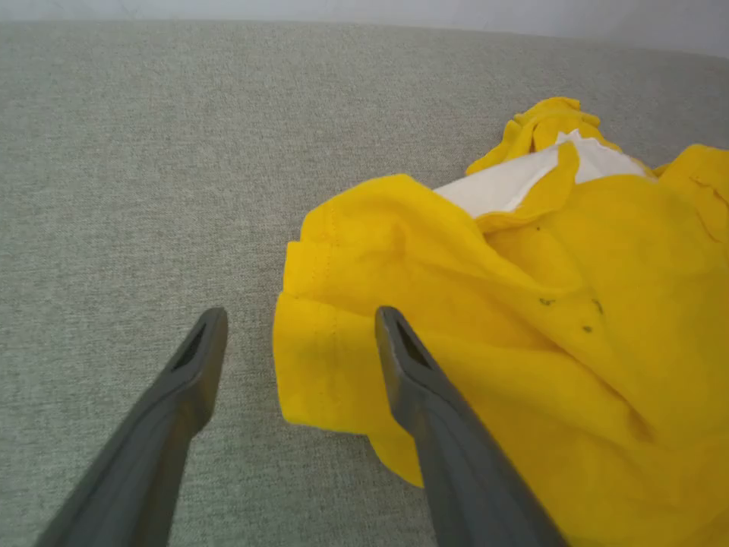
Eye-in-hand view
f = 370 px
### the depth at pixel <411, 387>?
80 millimetres.

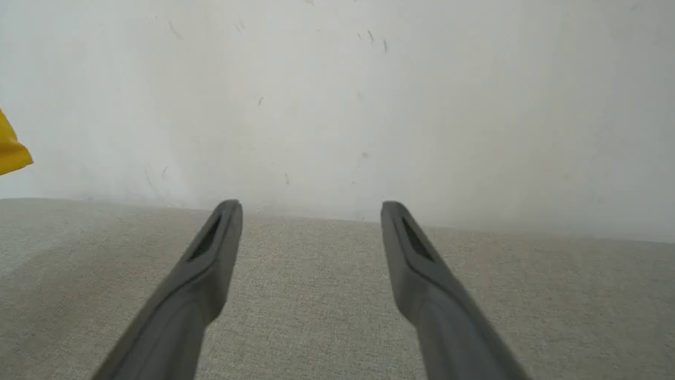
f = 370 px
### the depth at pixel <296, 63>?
487 millimetres.

